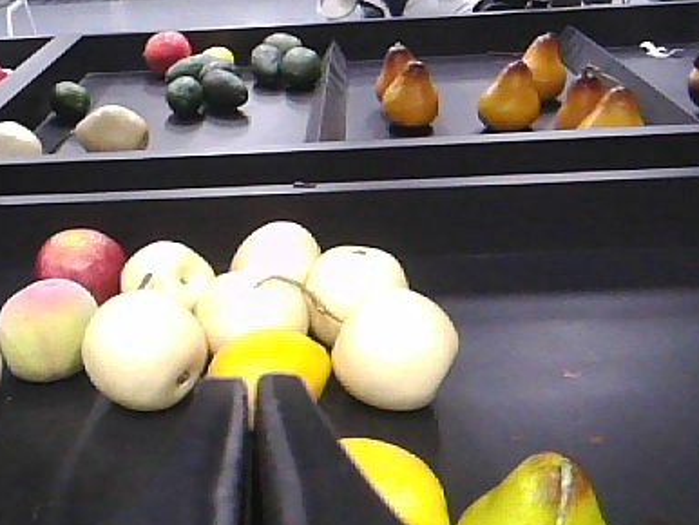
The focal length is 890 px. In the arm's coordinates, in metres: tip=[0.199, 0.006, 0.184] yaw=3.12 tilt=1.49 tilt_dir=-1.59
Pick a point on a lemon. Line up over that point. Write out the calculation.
Lemon: pixel (402, 480)
Where the gripper would land: below the picture
Error right in the picture ≈ 0.078 m
Error up in the picture ≈ 0.255 m
Picture right, in the arm's axes = (cos(yaw), sin(yaw)) = (cos(3.12), sin(3.12)) = (-1.000, 0.022)
Picture up, in the arm's axes = (-sin(yaw), cos(yaw)) = (-0.022, -1.000)
Move = error right * picture right + error up * picture up = 0.078 * (-1.000, 0.022) + 0.255 * (-0.022, -1.000) = (-0.084, -0.253) m
New position = tip + move = (0.199, 0.006) + (-0.084, -0.253) = (0.115, -0.247) m
Length of the move = sqrt((-0.084)^2 + (-0.253)^2) = 0.267 m
Lined up already (within 0.02 m)? 0.267 >= 0.02, so no
